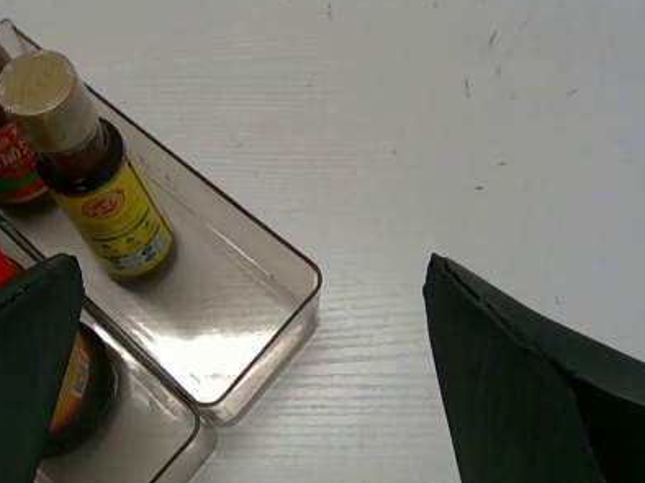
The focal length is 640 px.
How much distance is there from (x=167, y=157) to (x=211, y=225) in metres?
0.053

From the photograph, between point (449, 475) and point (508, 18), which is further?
point (508, 18)

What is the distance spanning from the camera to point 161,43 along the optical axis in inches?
15.93

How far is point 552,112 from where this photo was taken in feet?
1.281

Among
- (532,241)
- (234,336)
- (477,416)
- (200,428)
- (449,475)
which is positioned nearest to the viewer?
(477,416)

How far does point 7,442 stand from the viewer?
108mm

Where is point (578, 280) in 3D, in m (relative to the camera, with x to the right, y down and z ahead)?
(0.135, 0.020, 0.349)

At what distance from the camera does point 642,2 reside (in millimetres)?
426

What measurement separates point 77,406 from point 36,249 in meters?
0.111

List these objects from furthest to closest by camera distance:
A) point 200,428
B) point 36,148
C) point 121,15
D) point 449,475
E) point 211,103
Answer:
point 121,15 > point 211,103 > point 449,475 > point 200,428 > point 36,148

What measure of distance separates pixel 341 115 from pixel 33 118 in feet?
0.700

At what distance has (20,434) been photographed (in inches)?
4.48

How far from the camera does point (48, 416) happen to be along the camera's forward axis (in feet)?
0.420

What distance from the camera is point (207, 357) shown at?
1.074 feet

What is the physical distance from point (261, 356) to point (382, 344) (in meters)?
0.085

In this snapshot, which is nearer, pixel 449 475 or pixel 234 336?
pixel 449 475

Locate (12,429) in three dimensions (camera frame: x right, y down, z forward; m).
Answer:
(-0.054, 0.033, 0.110)

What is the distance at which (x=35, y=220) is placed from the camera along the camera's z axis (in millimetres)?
352

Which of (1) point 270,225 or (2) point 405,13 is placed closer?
(1) point 270,225

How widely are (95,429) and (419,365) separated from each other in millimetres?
160

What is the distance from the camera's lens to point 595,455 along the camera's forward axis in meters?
0.075

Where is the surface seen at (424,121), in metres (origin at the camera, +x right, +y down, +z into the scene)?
(0.061, -0.072, 0.385)

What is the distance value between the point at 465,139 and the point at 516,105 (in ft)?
0.135
